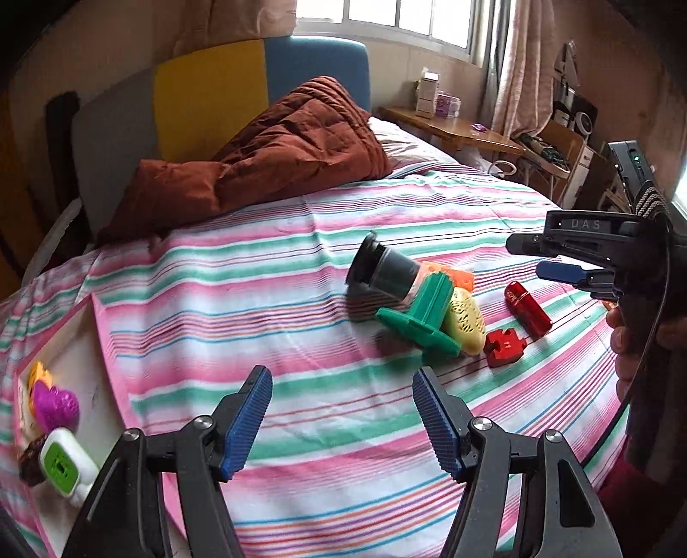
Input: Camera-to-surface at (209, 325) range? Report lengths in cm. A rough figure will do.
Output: 22
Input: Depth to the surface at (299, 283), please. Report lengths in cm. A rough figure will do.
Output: 26
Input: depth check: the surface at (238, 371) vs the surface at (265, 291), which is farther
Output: surface at (265, 291)
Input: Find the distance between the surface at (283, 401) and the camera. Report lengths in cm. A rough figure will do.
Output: 18
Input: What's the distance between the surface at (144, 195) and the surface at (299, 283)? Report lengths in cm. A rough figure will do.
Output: 25
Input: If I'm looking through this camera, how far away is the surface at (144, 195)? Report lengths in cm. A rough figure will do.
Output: 25
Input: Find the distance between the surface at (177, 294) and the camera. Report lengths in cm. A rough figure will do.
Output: 23
